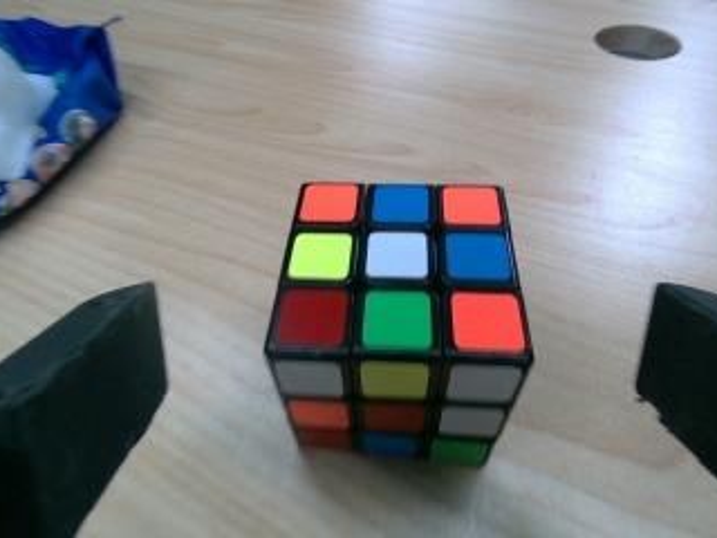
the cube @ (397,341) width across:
5.4 centimeters.
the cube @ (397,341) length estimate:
7.6 centimeters.
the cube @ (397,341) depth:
10.1 centimeters.
